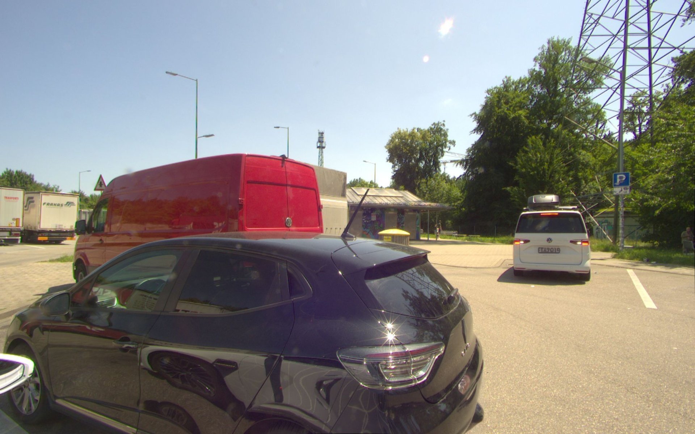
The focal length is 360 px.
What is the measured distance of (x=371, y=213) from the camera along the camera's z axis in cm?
2960

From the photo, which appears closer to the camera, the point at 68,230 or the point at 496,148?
the point at 68,230

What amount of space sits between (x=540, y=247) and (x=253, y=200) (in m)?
7.95

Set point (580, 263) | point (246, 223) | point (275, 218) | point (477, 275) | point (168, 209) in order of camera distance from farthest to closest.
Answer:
point (477, 275), point (580, 263), point (168, 209), point (275, 218), point (246, 223)

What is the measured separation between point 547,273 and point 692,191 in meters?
8.64

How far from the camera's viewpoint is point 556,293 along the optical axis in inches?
311

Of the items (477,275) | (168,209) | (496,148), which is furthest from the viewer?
(496,148)

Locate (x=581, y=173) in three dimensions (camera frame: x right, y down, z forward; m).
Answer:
(33.76, -6.97, 51.31)

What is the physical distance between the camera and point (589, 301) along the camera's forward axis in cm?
704

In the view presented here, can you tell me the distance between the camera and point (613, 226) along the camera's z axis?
35914 millimetres

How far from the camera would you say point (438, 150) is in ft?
208

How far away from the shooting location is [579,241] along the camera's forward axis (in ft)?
29.8

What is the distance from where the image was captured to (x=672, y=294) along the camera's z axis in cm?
770

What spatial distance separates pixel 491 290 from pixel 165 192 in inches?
281

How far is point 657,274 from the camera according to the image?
35.8 feet

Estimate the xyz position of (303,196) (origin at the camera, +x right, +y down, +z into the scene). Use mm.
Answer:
(-732, -424, 5859)

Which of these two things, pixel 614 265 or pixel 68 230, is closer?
pixel 614 265

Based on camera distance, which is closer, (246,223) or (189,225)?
(246,223)

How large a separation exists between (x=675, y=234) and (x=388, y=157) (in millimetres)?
44837

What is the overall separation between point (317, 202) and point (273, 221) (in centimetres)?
111

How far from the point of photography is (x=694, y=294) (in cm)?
781

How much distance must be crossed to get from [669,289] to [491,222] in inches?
1853

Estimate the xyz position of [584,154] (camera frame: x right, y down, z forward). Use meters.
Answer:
(32.73, -9.24, 49.17)
